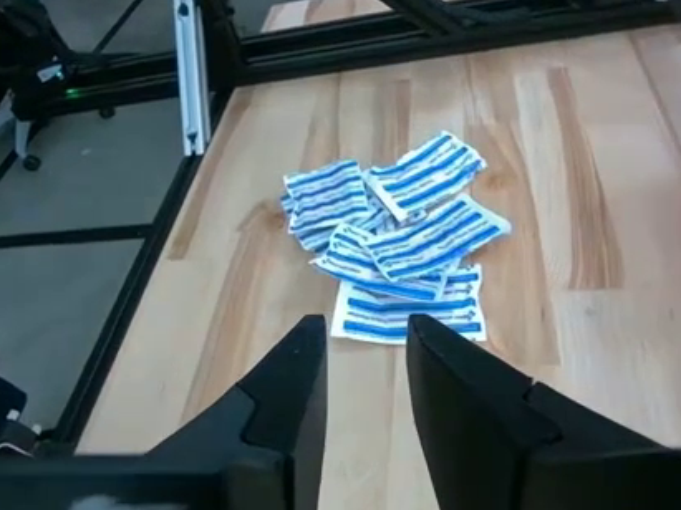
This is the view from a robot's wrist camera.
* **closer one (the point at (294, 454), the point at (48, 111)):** point at (294, 454)
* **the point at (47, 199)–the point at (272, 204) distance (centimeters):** 204.7
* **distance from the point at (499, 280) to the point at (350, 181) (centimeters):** 13.2
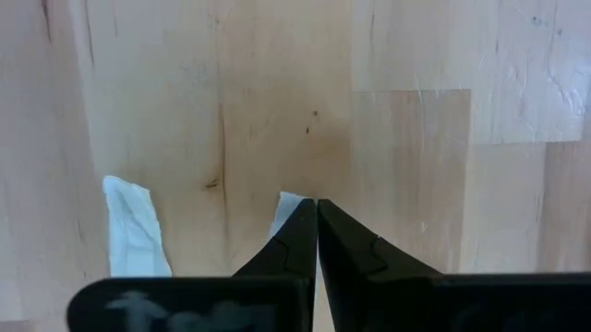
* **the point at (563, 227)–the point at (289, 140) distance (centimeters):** 11.2
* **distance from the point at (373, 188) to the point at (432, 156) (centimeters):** 2.4
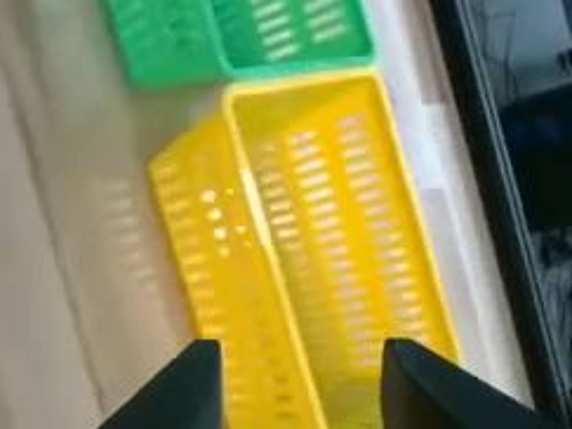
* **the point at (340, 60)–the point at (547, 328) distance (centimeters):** 31.4
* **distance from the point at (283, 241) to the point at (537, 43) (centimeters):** 323.2
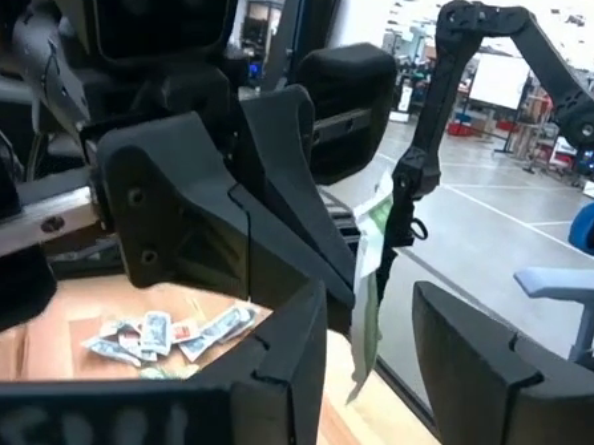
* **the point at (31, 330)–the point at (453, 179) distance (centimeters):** 421.4
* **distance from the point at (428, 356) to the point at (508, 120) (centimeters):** 529.4
